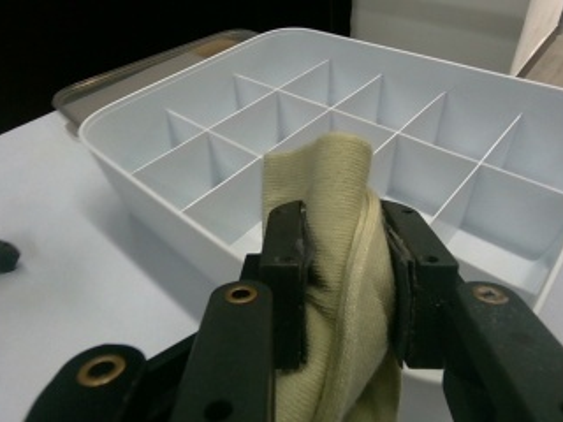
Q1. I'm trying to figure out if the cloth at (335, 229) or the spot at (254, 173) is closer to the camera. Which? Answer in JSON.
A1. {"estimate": "cloth at (335, 229)"}

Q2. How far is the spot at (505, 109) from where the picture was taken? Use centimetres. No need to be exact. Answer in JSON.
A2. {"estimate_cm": 28}

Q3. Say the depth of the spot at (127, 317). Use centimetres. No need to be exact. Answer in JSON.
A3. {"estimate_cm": 26}

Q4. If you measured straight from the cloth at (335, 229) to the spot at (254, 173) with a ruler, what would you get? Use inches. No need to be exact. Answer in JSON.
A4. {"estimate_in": 7}

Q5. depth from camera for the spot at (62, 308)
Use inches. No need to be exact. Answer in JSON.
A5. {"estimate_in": 11}

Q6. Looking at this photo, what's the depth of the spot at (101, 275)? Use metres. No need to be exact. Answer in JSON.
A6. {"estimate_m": 0.28}

